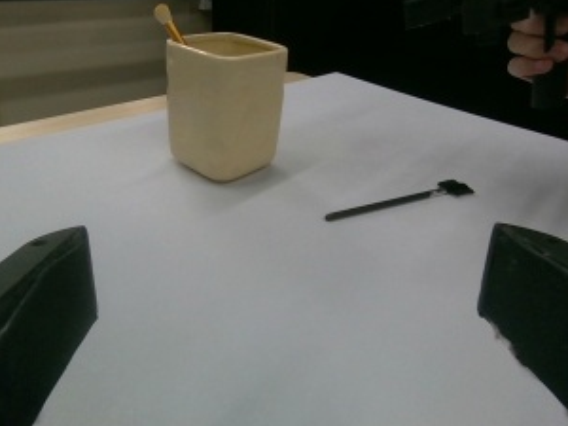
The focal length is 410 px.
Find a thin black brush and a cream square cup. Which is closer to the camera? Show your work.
Thin black brush: at (396, 201), depth: about 36.1 cm
Cream square cup: at (224, 105), depth: about 32.2 cm
Comparison: 32.2 < 36.1
Closer to the camera: cream square cup
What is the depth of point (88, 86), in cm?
152.0
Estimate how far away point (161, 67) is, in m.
1.70
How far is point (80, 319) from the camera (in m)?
0.08
